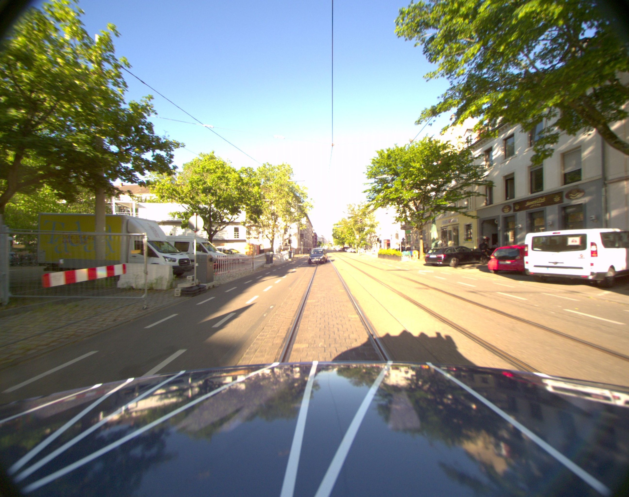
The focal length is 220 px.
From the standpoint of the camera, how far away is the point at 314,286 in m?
9.66

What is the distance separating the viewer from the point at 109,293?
8519mm

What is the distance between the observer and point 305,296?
761 cm

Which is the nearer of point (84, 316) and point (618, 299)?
point (84, 316)

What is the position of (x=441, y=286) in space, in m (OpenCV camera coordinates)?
(5.19, 1.48, 9.13)

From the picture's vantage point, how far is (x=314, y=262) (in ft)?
72.0

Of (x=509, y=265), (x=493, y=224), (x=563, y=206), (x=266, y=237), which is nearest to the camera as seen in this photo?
(x=509, y=265)

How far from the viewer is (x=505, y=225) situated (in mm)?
17496

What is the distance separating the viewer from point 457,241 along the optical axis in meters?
24.6

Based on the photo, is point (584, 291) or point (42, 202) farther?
point (42, 202)

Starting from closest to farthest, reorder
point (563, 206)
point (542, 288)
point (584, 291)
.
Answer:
point (584, 291)
point (542, 288)
point (563, 206)

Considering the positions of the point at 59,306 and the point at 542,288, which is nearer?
the point at 59,306

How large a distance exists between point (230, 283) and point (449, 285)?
10365 mm

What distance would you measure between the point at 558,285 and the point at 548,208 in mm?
8417

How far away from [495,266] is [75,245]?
2127cm

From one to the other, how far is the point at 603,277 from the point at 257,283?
503 inches

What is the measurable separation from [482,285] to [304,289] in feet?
25.2

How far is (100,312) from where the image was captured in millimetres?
6332

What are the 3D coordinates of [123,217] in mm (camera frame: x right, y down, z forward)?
(-9668, -1663, 11091)

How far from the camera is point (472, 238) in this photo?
21.8 metres

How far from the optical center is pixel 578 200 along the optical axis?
488 inches

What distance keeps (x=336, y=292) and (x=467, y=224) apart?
66.8 feet

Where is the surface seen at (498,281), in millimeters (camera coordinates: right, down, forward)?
(8611, 1438, 10412)
